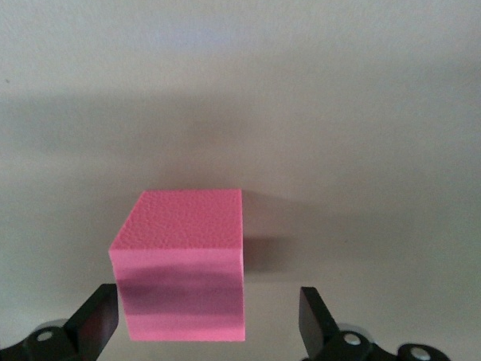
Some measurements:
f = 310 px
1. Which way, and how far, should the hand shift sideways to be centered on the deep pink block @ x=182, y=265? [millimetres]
About 9 mm to the left.
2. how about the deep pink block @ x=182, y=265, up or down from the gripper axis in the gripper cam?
In the picture, up.
